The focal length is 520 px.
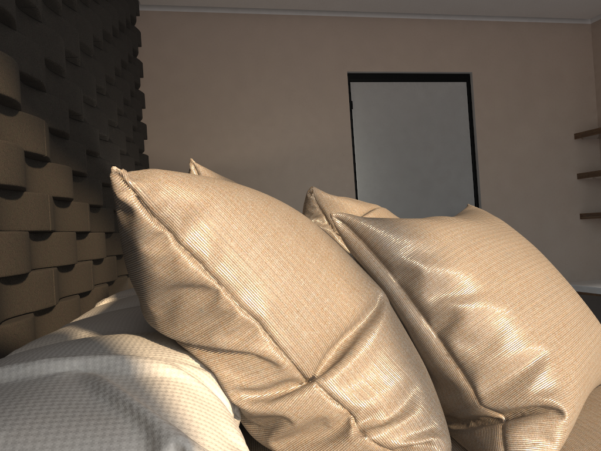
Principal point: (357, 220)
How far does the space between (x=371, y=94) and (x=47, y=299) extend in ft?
9.68

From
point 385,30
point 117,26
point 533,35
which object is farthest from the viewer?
point 533,35

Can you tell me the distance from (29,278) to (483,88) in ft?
11.5

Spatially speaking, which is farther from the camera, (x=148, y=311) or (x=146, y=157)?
(x=146, y=157)

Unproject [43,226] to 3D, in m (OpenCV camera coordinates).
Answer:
(-0.81, 0.02, 1.34)

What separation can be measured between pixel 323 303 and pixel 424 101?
3490 mm

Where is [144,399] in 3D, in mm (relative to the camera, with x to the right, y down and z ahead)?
(-229, 192, 554)

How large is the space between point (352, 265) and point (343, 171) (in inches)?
119

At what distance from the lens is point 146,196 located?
58 cm

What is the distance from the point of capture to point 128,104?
281 centimetres

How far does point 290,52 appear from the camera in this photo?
12.2 feet

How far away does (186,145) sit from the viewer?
352 cm

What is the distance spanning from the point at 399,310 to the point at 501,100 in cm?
362

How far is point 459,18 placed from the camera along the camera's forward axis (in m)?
4.01

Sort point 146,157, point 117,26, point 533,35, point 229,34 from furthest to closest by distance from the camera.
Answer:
point 533,35 > point 229,34 > point 146,157 > point 117,26

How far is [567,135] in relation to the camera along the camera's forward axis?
4.20 m

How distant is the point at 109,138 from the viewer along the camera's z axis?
2357 mm

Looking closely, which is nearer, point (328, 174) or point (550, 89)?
point (328, 174)

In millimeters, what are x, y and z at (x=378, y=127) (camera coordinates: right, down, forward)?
(163, -699, 3895)

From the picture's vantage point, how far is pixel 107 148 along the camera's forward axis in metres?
2.24

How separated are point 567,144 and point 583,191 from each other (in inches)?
16.0

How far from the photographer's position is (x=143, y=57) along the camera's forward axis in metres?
3.48
